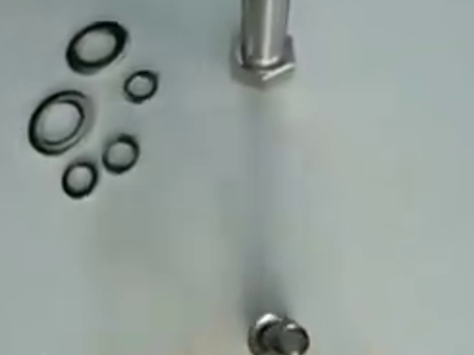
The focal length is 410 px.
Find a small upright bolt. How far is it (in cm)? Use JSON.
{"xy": [280, 336], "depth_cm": 14.8}
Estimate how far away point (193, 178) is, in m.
0.171
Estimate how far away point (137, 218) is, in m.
0.164
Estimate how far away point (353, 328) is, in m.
0.151
